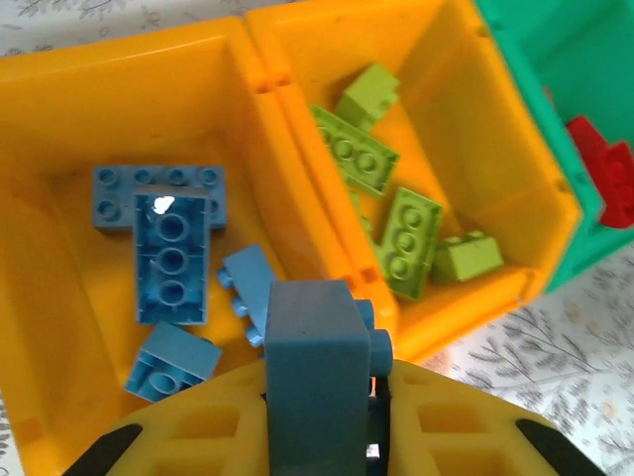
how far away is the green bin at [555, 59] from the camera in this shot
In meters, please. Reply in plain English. Roughly 0.277 metres from the viewpoint.
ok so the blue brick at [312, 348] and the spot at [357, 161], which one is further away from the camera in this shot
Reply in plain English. I think the spot at [357, 161].
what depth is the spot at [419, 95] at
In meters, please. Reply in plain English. Roughly 0.247 metres.
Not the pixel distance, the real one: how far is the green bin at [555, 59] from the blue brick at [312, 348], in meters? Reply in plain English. My estimate is 0.311 metres.
